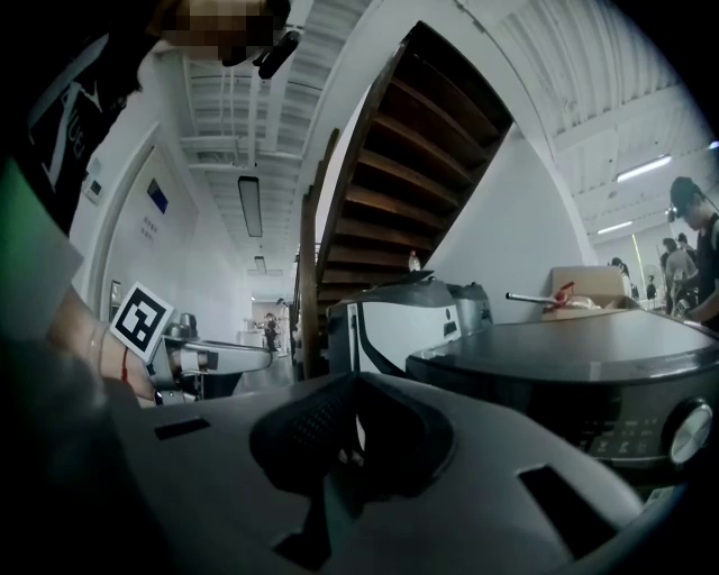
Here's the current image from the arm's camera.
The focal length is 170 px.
Judging by eye, the point at (490, 276) is 1.36m from the camera.
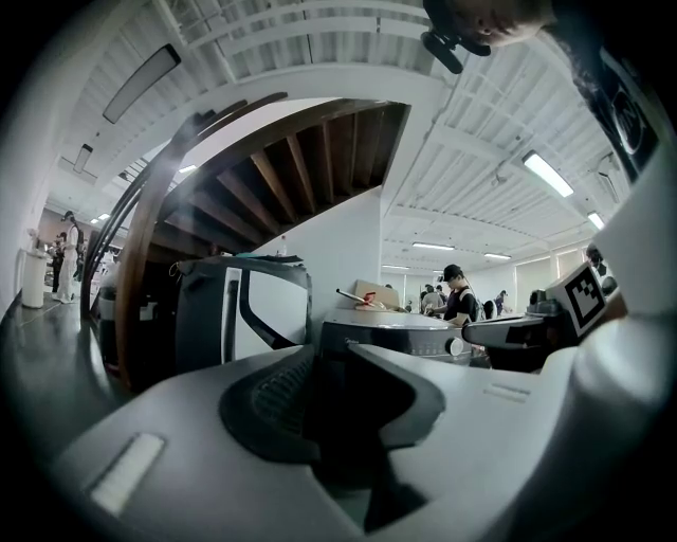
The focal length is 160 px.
Judging by eye, the point at (289, 241) is 2.04m from the camera.
